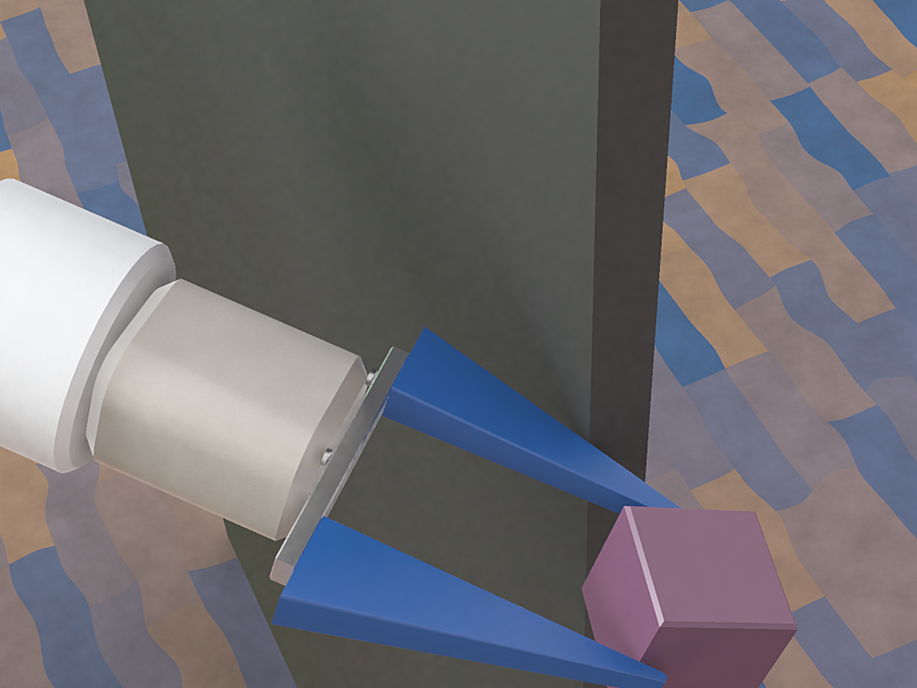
the cube at (690, 596) z-depth - 44 cm
farther target (the spot at (3, 292), the spot at (95, 202)) - the spot at (95, 202)
the spot at (786, 102) to the spot at (604, 595) depth separation - 174 cm
the spot at (37, 227) distance from viewpoint - 45 cm
estimated 3D distance, the cube at (690, 596) to the spot at (3, 292) - 19 cm
